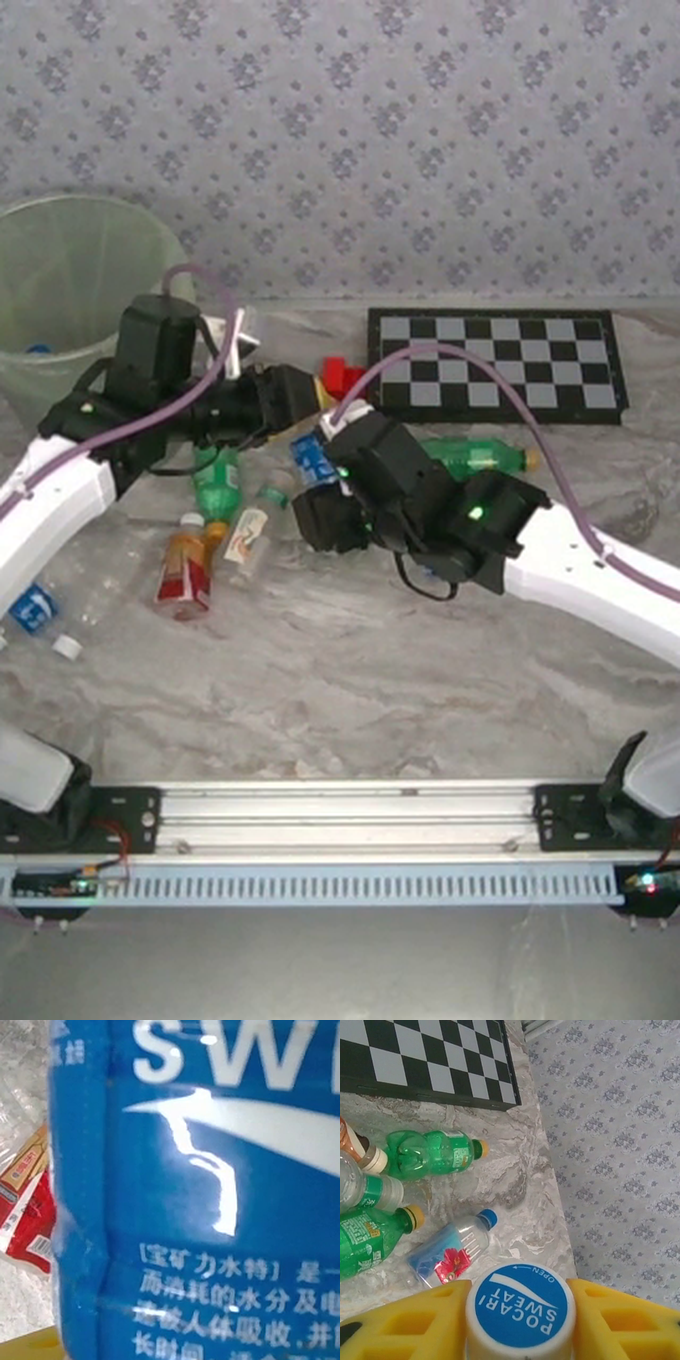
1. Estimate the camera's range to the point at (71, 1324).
2.4 inches
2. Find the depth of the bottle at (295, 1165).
1.8 inches
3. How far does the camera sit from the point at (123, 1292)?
2.2 inches
